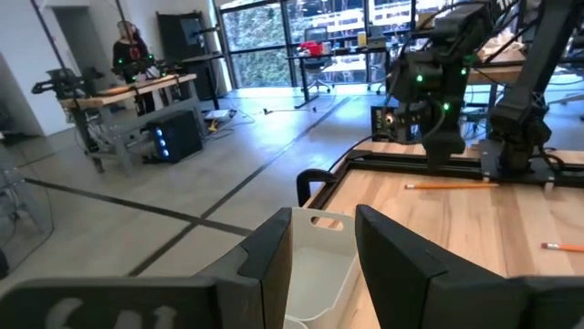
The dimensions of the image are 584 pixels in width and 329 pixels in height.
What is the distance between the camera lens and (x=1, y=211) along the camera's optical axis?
238.2cm

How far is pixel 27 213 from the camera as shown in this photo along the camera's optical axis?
95.45 inches

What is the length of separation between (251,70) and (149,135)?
2.519 m

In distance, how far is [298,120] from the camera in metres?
4.085

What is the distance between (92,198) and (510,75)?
339.0cm

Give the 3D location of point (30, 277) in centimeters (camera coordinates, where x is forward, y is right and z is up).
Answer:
(187.7, -169.4, -70.3)

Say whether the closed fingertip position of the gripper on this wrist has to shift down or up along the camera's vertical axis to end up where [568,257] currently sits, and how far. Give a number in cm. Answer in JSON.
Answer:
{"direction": "down", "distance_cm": 11.3}

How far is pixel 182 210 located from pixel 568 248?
7.671ft

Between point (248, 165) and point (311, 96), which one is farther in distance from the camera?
point (311, 96)

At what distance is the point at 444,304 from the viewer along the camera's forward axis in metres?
0.053

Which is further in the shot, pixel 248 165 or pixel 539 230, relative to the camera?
pixel 248 165

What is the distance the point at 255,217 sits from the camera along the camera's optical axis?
213.6cm

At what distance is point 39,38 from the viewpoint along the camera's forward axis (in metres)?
4.493

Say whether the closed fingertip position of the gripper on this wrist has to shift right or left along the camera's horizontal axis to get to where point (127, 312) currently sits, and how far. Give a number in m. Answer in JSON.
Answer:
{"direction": "left", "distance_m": 0.031}

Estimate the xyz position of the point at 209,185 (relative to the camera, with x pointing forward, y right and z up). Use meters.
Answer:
(2.705, -0.782, -0.159)

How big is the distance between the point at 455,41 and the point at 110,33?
502.6 centimetres

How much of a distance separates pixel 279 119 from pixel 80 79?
234.8 cm

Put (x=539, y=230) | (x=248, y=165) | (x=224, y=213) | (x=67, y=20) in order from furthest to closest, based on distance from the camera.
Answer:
(x=67, y=20)
(x=248, y=165)
(x=224, y=213)
(x=539, y=230)

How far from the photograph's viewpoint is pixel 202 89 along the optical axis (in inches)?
185.29

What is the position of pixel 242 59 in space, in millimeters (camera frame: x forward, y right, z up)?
(5218, -930, 1903)

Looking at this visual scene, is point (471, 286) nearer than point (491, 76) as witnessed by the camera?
Yes

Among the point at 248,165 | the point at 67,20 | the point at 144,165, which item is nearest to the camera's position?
the point at 248,165

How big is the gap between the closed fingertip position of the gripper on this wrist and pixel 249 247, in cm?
4.2

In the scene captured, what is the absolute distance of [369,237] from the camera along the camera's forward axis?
0.292 ft

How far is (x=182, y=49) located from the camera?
151.90 inches

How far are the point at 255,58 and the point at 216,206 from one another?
356.3 centimetres

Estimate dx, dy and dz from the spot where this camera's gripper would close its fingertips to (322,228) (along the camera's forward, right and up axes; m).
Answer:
(0.384, 0.036, -0.081)
